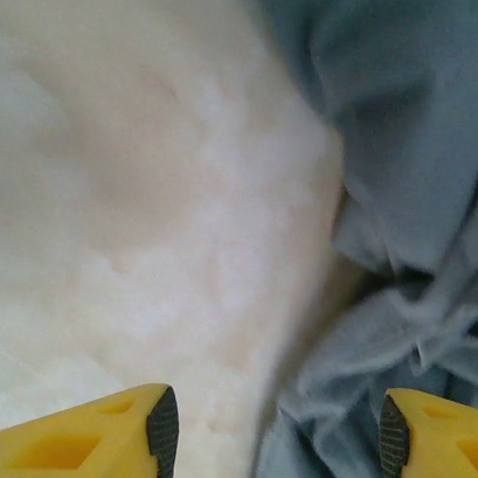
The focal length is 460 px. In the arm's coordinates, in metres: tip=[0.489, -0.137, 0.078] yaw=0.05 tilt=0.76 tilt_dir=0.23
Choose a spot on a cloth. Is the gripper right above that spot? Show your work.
Cloth: pixel (431, 56)
Where the gripper would land: (141, 308)
Offset right in the image ~ 0.068 m
Offset up in the image ~ 0.070 m
Image right, in the arm's axes = (cos(yaw), sin(yaw)) = (cos(0.05), sin(0.05)) = (0.999, 0.050)
Image up, in the arm's axes = (-sin(yaw), cos(yaw)) = (-0.050, 0.999)
Move = offset right * image right + offset up * image up = 0.068 * (0.999, 0.050) + 0.070 * (-0.050, 0.999) = (0.064, 0.073) m
Goal = tip + move = (0.489, -0.137) + (0.064, 0.073) = (0.553, -0.064) m
Distance to move = sqrt(0.064**2 + 0.073**2) = 0.097 m
Lined up (within 0.02 m)? 0.097 >= 0.02, so no
